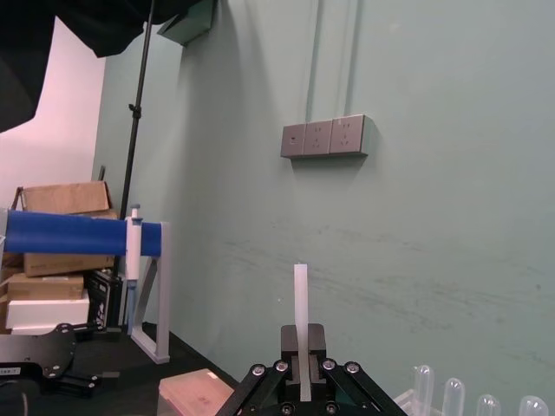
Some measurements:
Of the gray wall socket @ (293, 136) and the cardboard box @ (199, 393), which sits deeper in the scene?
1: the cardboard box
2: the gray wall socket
2
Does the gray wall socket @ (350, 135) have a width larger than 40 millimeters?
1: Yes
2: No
1
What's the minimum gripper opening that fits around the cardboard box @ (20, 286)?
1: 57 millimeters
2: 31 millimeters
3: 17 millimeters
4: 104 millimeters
4
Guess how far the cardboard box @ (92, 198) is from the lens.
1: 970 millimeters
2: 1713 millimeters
2
